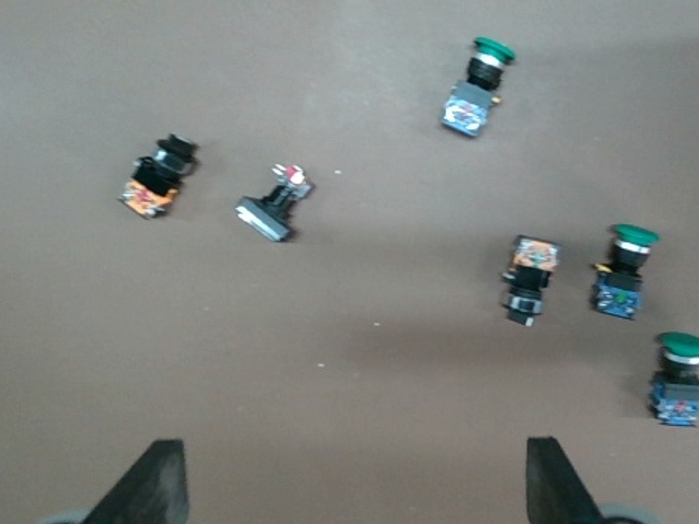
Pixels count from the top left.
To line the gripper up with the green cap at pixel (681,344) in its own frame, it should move 265 millimetres right and 66 millimetres down.
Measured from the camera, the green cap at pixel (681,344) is 504 millimetres away.
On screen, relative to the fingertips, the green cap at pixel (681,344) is higher.
